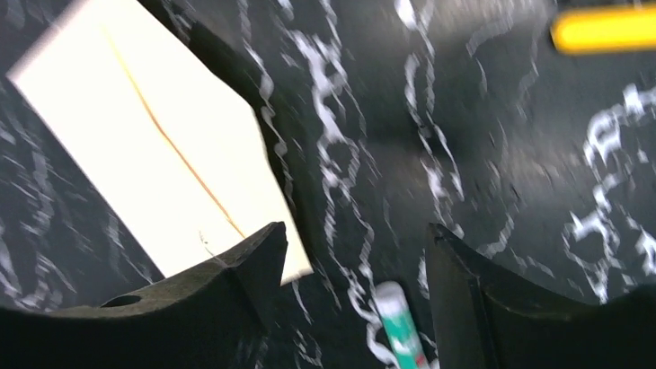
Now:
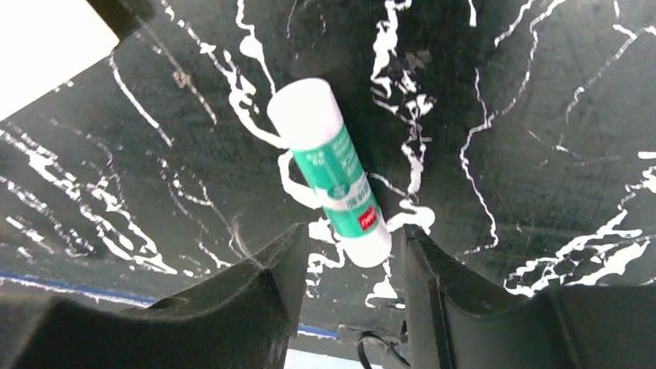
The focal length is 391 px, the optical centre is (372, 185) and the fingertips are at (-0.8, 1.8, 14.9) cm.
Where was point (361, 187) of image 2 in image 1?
[415, 341]
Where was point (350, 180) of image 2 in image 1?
[410, 332]
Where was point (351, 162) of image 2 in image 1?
[410, 324]
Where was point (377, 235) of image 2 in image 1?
out of view
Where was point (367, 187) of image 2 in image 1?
[418, 339]
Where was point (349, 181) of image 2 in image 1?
[409, 333]
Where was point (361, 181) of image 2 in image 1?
[415, 337]
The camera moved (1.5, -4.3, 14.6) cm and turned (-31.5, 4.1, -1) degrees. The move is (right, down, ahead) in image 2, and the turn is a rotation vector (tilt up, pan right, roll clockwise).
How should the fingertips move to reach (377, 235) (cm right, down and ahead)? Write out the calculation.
In image 1: out of view, so can't triangulate
Estimated depth ~ 15.5 cm
Right of the camera = (x - centre x) * depth / focal length = (377 - 372) * 15.5 / 391 = 0.2 cm
Down from the camera = (y - centre y) * depth / focal length = (235 - 185) * 15.5 / 391 = 2.0 cm
From the fingertips = (right, down, depth) - fingertips = (0.2, 2.0, 15.5) - (-0.8, 1.8, 14.9) = (1.0, 0.2, 0.6) cm
Would the fingertips close on that exact spot? yes
